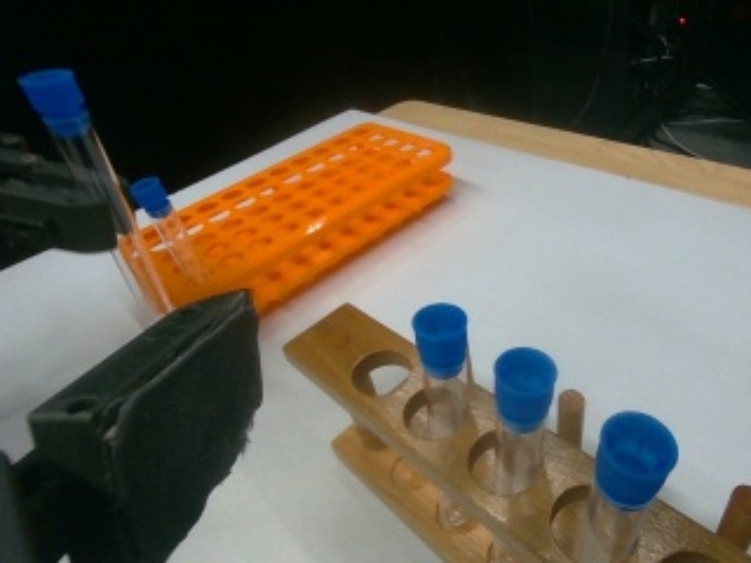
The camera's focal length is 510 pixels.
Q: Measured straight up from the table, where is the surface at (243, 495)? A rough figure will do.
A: 0 inches
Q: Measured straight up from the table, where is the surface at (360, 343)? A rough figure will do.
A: 3 inches
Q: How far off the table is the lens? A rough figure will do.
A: 9 inches
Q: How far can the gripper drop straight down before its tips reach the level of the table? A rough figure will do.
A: 6 inches
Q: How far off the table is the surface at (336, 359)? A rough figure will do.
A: 3 inches
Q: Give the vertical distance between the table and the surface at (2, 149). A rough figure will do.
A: 6 inches
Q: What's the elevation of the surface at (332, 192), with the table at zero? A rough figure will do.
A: 2 inches
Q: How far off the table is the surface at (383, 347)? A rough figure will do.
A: 3 inches
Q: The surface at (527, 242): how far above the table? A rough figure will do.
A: 0 inches
